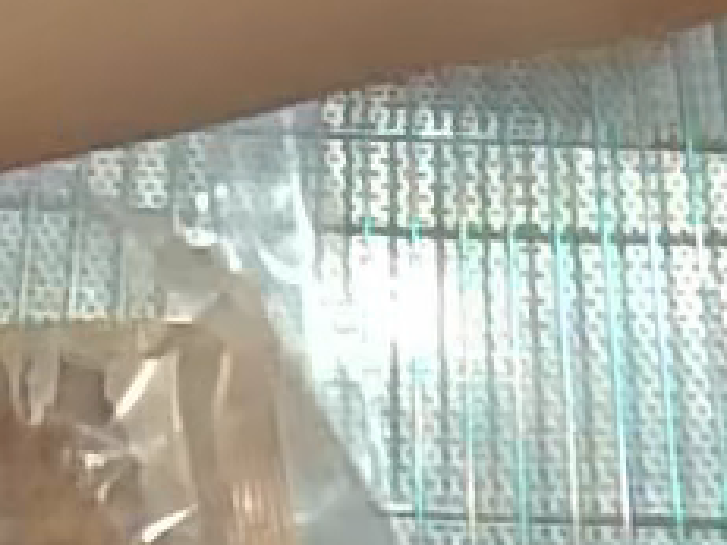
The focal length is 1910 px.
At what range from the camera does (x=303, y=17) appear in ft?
1.096

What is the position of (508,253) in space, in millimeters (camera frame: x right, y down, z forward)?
(47, -6, 621)

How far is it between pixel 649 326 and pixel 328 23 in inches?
11.87

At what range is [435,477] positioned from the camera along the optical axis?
22.44 inches

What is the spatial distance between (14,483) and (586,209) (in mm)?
228

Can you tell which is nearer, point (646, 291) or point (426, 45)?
point (426, 45)

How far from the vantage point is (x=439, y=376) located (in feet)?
1.949

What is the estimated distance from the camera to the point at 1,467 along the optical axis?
0.487 meters

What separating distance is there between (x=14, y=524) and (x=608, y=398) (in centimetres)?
20.5

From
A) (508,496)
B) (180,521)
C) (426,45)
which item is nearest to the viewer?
(426,45)

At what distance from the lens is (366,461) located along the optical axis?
22.22 inches

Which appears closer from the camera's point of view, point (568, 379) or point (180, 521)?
point (180, 521)

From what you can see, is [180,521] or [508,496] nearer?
[180,521]

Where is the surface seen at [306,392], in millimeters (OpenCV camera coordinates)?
(-17, 36, 576)

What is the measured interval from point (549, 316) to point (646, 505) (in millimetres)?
71

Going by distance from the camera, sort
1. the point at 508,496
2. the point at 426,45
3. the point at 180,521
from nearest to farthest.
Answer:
the point at 426,45 < the point at 180,521 < the point at 508,496

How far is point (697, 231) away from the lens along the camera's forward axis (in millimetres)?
629

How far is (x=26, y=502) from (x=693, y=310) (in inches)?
9.40

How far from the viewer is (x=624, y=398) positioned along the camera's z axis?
0.600 meters

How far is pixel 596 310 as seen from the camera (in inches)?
24.24

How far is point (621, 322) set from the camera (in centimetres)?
61.5

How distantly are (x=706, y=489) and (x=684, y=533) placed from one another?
0.019m

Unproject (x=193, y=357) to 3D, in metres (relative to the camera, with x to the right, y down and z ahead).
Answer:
(-0.046, 0.023, 0.514)
